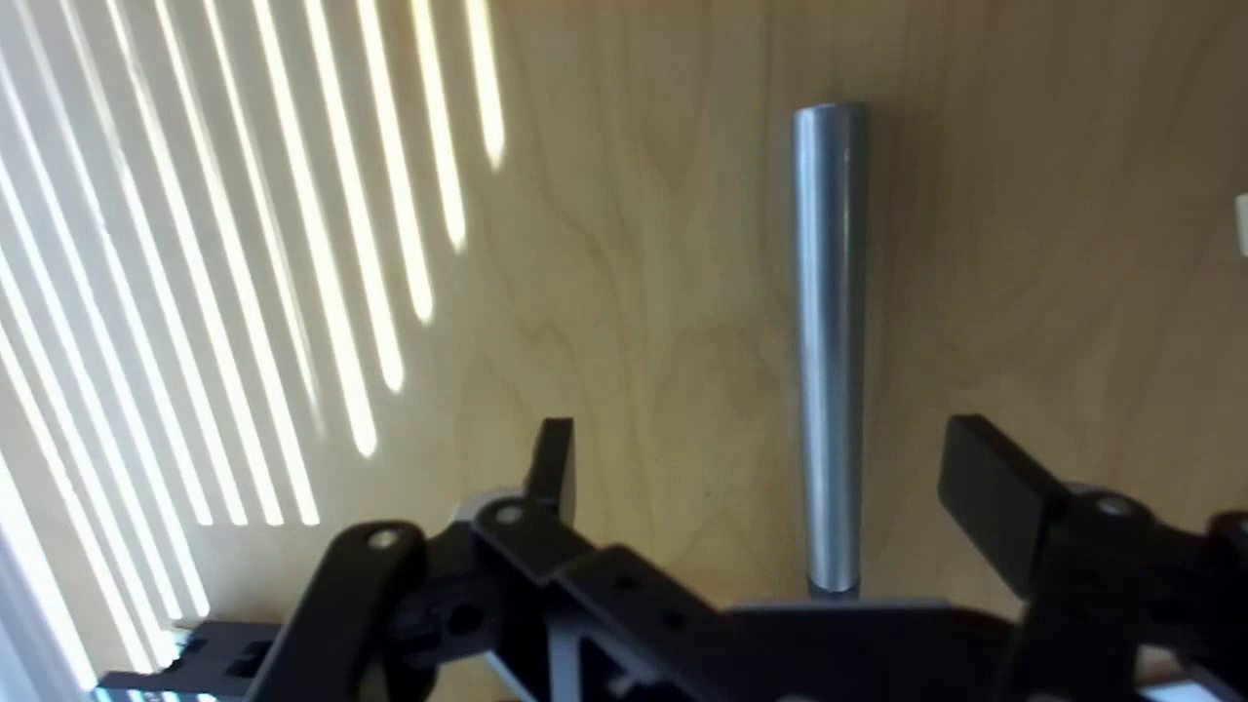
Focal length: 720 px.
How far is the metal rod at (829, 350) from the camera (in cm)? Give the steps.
Real span ≈ 2.0 cm
Opposite edges: (798, 350), (863, 350)
Span in pixels = 863 − 798 = 65 px
Depth = focal length × real span / span in pixels = 720 × 2.0 / 65 = 22.2 cm
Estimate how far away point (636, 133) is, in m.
0.228
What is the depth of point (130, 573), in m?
0.348
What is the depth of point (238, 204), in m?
0.264
